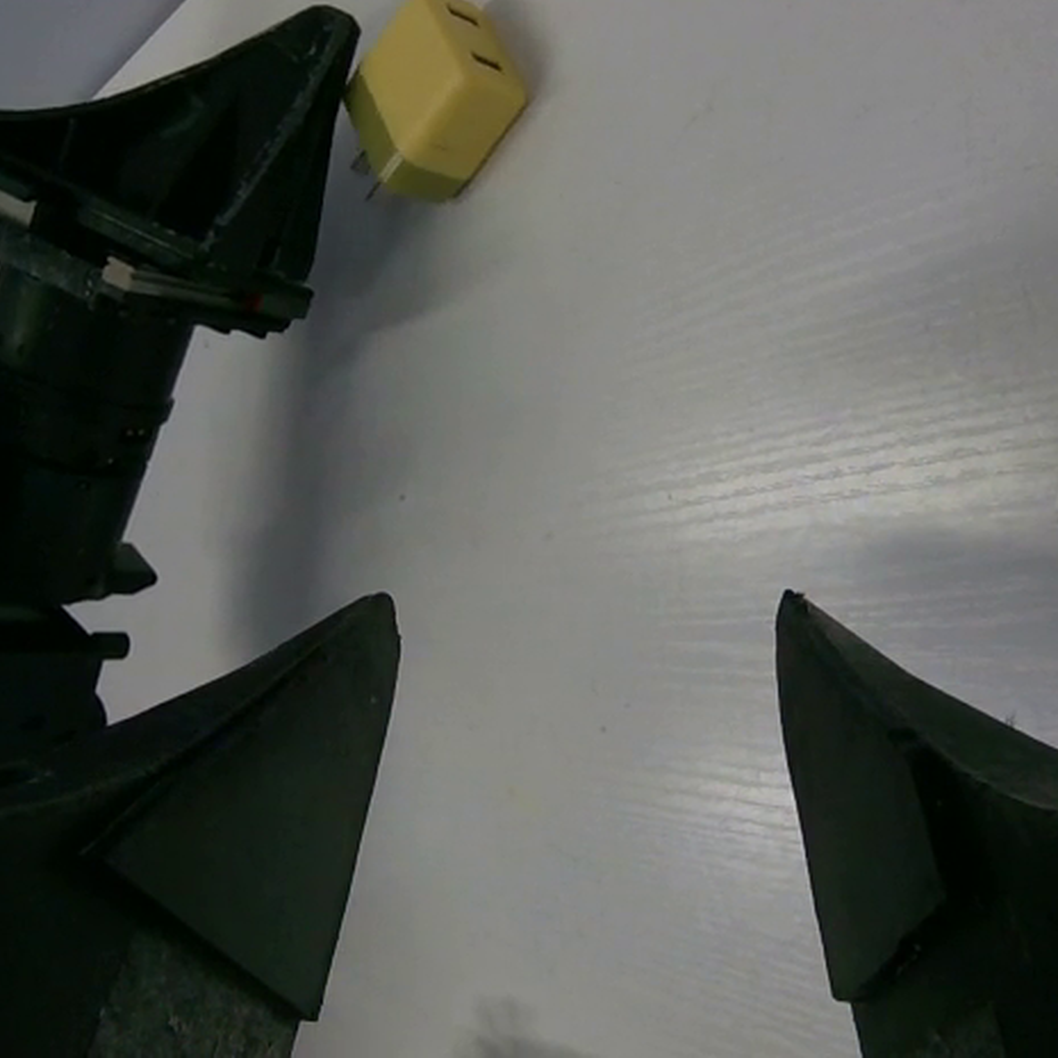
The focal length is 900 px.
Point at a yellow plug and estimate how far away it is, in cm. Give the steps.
Position in the image: (437, 92)
Edges: (376, 178), (488, 20)
Apparent size = √((488 - 376)² + (178 - 20)²) = 194 px
Physical size ≈ 5.5 cm
Distance from the camera = focal length · physical size / apparent size = 900 · 5.5 / 194 = 25.5 cm
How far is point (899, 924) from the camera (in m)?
0.082
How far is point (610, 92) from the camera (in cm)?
23.8
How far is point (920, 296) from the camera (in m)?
0.188
